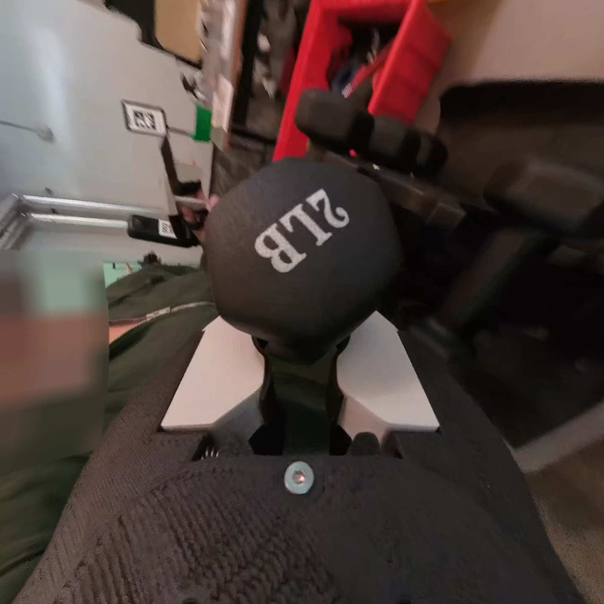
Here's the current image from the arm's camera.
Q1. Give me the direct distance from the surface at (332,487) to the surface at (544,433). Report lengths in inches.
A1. 15.3 inches

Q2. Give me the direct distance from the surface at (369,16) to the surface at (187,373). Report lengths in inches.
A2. 23.2 inches

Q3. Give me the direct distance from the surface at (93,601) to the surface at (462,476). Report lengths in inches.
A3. 2.6 inches

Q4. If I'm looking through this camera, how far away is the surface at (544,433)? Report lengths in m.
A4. 0.295 metres

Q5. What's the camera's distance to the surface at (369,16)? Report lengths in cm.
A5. 40.1 centimetres

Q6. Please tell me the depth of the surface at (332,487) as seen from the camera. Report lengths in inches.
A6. 1.9 inches

